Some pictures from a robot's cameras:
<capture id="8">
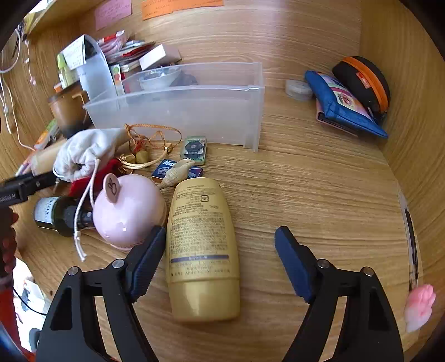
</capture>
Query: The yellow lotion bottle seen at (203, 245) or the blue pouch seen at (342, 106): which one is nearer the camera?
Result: The yellow lotion bottle, it seems.
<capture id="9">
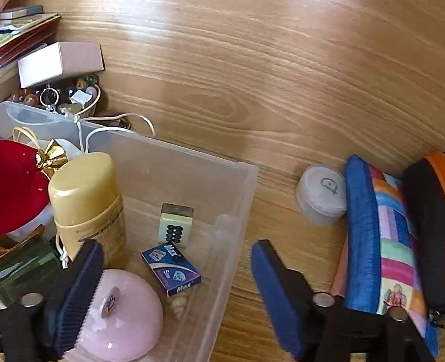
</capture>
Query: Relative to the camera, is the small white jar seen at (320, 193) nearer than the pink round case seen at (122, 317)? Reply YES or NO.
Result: NO
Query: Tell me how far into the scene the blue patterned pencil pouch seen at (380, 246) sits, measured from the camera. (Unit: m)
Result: Close to 0.189 m.
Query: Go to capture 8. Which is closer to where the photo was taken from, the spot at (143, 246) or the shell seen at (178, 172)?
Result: the spot at (143, 246)
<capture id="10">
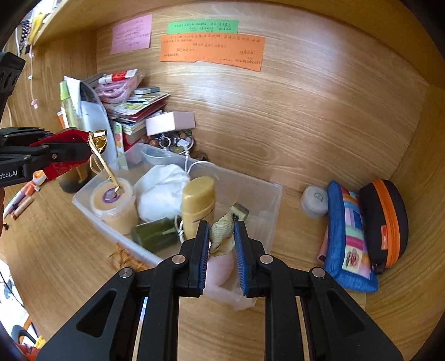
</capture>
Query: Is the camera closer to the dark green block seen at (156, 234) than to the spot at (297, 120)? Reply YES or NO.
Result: YES
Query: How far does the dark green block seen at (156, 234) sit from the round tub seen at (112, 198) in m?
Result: 0.075 m or so.
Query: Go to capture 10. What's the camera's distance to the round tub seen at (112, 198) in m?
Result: I'd say 0.195 m.
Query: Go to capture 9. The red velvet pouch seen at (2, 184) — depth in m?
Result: That's 0.142 m.
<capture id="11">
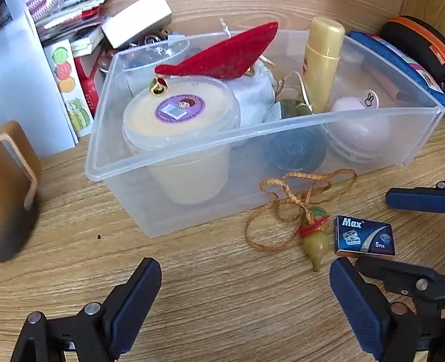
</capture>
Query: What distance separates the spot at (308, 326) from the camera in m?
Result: I'd say 0.107 m.
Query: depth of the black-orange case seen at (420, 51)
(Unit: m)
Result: 0.218 m.
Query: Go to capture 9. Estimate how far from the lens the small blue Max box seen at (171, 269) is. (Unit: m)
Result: That's 0.186 m.
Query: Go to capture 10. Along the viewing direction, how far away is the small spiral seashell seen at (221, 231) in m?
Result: 0.116 m, roughly.
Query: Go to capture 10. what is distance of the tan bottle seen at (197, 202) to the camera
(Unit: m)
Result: It's about 0.167 m away.
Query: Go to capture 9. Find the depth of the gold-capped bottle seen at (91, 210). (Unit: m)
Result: Roughly 0.128 m from the viewpoint.
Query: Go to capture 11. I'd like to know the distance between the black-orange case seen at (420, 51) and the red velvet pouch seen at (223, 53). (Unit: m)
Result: ~0.341 m
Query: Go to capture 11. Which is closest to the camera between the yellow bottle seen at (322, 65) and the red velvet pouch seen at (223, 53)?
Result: The red velvet pouch is nearer the lens.
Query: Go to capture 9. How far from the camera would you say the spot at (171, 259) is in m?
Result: About 0.196 m.
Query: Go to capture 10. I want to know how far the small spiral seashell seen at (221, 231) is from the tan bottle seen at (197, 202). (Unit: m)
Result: I'd say 0.058 m.
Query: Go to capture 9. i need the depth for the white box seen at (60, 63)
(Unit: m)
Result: Estimated at 0.210 m.
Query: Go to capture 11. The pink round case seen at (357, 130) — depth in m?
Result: Estimated at 0.116 m.
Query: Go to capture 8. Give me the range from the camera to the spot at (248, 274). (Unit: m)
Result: Around 0.107 m.
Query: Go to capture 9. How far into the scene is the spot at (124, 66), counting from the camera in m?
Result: It's about 0.278 m away.
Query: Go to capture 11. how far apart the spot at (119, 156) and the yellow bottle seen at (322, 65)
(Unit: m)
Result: 0.148 m
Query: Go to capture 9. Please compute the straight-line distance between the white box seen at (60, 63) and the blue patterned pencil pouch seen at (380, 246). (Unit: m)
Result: Around 0.322 m, point to point.
